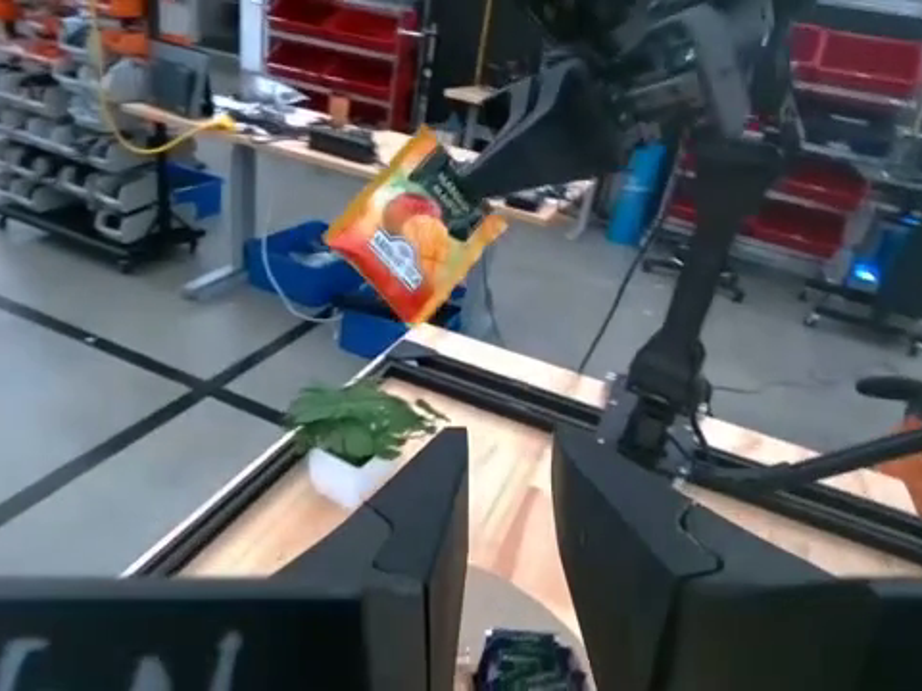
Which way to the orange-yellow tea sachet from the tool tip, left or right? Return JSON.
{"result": "left"}
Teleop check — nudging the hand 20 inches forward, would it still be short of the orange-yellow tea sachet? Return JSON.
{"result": false}
